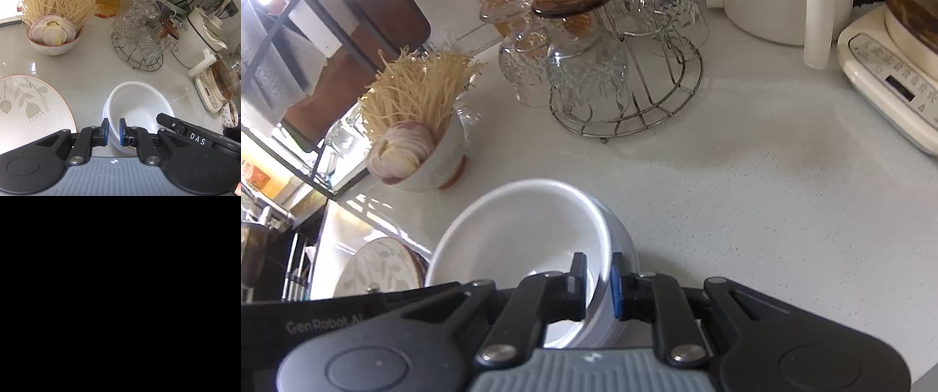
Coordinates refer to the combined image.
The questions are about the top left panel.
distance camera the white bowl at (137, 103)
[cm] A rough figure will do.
23 centimeters
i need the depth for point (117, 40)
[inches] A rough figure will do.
13 inches
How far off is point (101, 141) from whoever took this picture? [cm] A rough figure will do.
10 centimeters
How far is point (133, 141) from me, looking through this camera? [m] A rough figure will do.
0.10 meters
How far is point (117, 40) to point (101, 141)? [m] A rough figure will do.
0.30 meters
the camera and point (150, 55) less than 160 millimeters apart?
No
